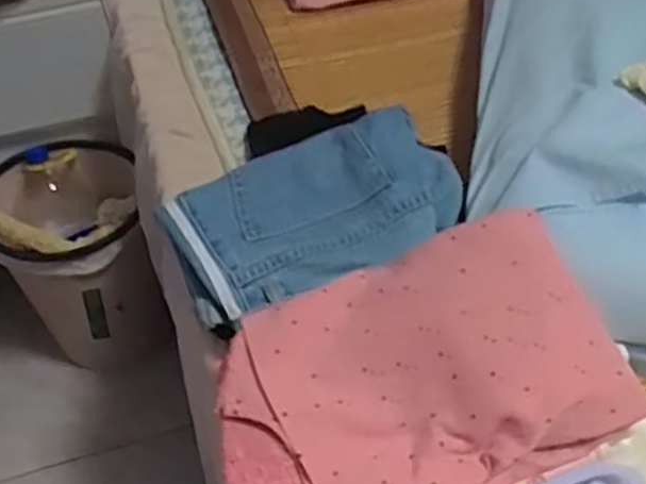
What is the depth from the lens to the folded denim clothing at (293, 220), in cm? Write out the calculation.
Edge pixels: (184, 278), (447, 156)
True span across the view: about 24.5 cm
Span in the image = sqrt((447 - 184)^2 + (278 - 156)^2) = 290 px
Focal length: about 750 px
Depth = focal length * true span / span in the image = 750 * 24.5 / 290 = 63.4 cm
